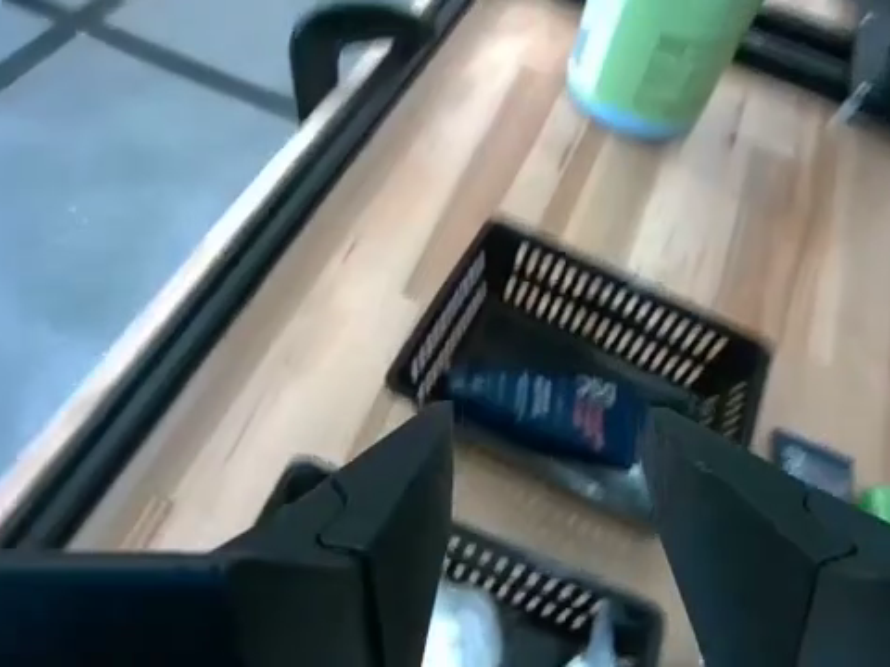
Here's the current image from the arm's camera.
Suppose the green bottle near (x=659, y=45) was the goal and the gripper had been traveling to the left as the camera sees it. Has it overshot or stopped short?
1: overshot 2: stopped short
1
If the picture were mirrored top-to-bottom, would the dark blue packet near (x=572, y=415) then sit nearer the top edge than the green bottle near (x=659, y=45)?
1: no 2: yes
2
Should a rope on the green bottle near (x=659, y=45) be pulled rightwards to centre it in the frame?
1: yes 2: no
2
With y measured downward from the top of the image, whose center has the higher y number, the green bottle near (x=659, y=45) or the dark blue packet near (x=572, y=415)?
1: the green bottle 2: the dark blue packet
2
